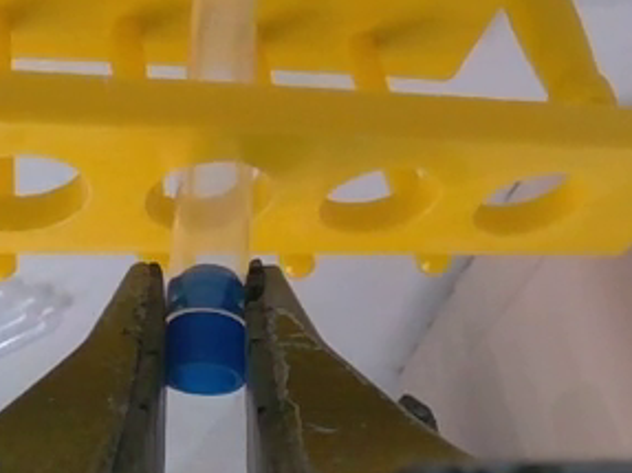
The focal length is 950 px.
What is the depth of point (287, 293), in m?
0.127
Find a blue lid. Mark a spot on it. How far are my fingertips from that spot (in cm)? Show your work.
Where the fingertips would meet: pixel (208, 284), depth: about 14.9 cm
Blue lid: pixel (203, 359), depth: about 12.6 cm
Forward = object depth - fingertip depth = 12.6 - 14.9 = -2.3 cm
Right of the fingertips: about 0.0 cm
Down from the fingertips: about 0.7 cm
Distance = sqrt(forward^2 + right^2 + down^2) = sqrt((-2.3)^2 + 0.0^2 + 0.7^2) = 2.4 cm
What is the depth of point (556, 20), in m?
0.192
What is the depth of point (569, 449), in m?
0.307
